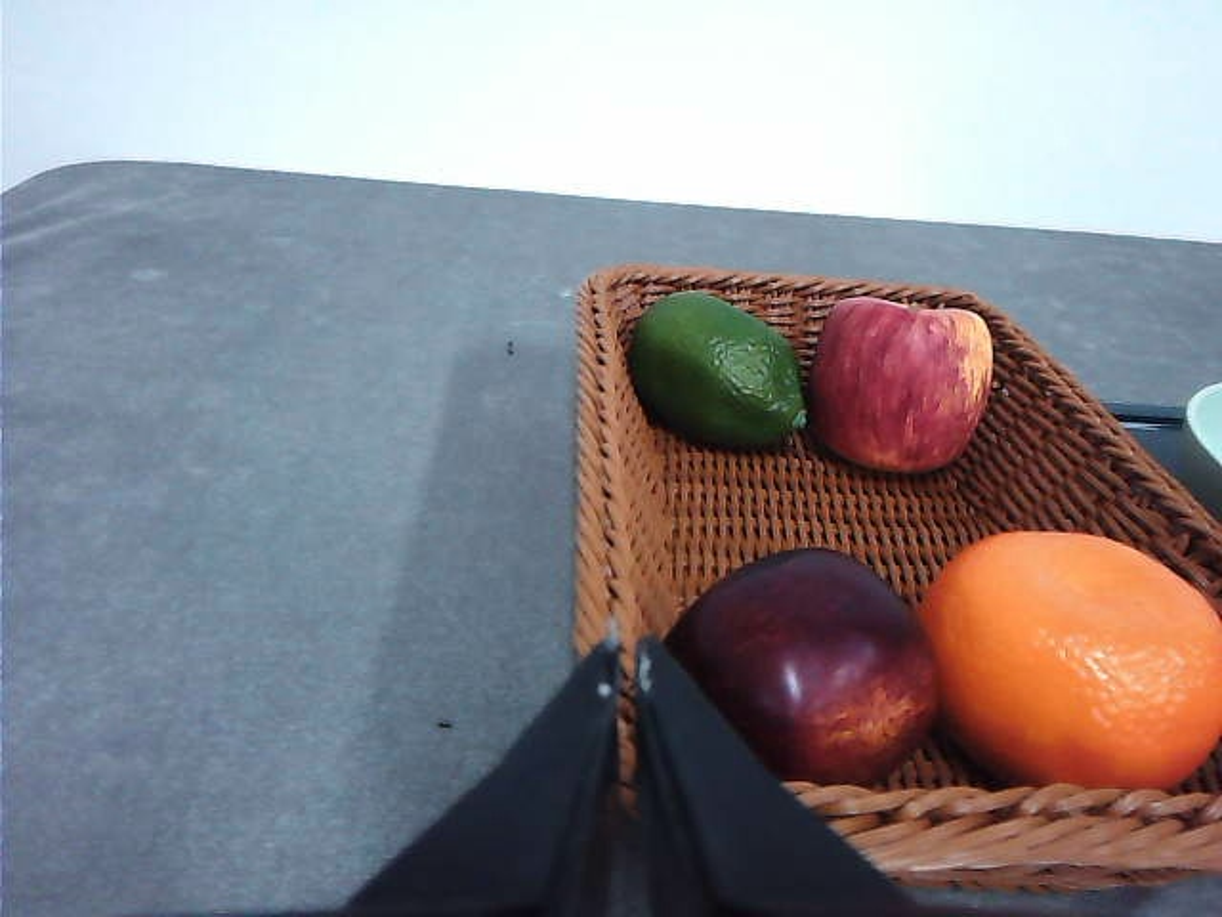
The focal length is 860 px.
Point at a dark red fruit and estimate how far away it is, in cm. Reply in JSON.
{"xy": [812, 661], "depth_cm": 19.9}
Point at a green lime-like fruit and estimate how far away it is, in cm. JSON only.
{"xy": [720, 369], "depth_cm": 34.6}
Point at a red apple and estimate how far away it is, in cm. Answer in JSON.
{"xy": [902, 383], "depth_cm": 33.2}
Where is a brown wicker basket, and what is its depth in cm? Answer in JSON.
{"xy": [631, 497], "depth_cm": 25.8}
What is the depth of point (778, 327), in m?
0.41
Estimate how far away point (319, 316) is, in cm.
47.4
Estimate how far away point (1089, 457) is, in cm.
31.6
